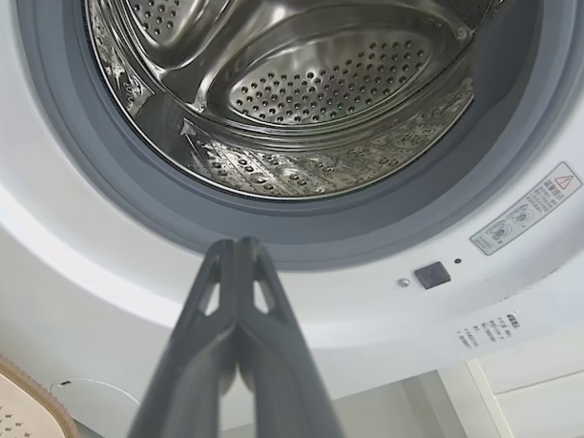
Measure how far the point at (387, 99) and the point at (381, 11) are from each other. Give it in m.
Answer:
~0.131 m
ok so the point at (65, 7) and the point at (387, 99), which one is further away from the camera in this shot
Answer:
the point at (387, 99)
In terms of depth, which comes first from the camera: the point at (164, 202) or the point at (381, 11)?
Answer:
the point at (164, 202)
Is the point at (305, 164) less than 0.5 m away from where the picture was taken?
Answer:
no
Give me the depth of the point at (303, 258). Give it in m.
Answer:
~0.382 m
